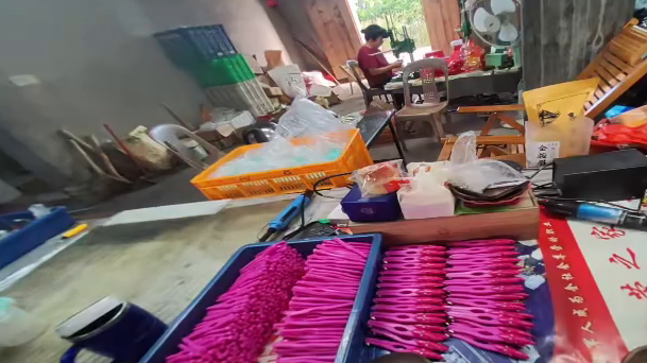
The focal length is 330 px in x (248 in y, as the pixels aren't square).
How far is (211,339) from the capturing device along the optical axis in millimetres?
477

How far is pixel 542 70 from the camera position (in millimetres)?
1499

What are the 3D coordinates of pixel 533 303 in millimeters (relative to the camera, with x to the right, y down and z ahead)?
(295, 231, 397)

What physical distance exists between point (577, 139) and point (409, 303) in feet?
2.290

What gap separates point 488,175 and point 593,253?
0.246 m

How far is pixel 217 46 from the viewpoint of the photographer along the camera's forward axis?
4660 mm

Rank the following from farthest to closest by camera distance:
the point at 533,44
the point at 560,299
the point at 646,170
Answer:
the point at 533,44 > the point at 646,170 > the point at 560,299

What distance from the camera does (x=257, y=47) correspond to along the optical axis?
5.268 meters

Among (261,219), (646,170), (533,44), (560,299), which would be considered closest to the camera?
(560,299)

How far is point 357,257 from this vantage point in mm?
567

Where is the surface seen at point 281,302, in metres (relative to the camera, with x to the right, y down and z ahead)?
(-0.069, 0.270, 0.574)

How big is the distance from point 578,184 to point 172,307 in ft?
2.738

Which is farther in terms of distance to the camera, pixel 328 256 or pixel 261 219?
pixel 261 219

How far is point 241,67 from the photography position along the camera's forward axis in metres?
4.793

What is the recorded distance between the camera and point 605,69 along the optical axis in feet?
3.854

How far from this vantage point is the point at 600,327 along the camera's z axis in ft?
1.058

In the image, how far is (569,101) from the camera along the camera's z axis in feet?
2.422

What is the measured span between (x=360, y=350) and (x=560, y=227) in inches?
17.48

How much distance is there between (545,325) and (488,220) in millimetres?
232

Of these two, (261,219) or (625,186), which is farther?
(261,219)

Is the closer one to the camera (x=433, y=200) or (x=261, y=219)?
(x=433, y=200)

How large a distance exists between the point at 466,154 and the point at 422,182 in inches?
3.83

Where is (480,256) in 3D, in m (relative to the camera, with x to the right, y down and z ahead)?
(0.257, 0.163, 0.500)
